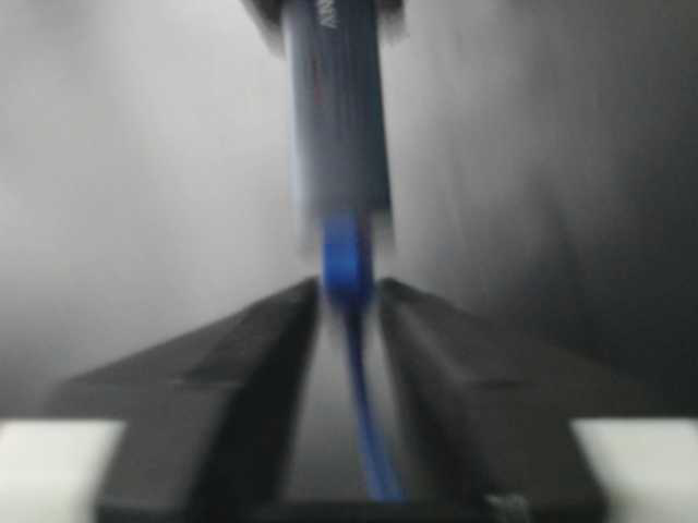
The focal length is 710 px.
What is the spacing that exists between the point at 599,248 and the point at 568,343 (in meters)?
0.035

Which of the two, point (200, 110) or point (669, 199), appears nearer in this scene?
point (669, 199)

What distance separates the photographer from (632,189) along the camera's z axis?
9.37 inches

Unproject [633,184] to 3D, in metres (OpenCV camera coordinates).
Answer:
(0.097, -0.029, 0.238)

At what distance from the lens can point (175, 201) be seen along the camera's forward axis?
0.281 meters

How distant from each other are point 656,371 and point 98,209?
0.215m

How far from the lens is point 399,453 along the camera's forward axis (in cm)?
21.4

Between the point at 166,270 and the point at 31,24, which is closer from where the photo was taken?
the point at 166,270

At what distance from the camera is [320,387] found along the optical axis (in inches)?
9.19

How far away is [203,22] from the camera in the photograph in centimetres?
32.2

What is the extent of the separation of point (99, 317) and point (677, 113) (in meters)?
0.221

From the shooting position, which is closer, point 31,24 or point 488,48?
point 488,48

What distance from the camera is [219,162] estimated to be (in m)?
0.284

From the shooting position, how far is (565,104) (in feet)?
0.848

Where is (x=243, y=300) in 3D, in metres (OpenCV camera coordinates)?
(-0.036, 0.010, 0.254)

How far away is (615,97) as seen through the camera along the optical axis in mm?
255

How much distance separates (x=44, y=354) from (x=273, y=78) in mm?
143

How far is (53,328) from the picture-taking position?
0.268 meters

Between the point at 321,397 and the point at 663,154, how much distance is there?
14.2 cm

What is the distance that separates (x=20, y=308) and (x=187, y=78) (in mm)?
119

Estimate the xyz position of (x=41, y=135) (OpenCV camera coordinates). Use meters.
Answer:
(-0.134, -0.060, 0.314)
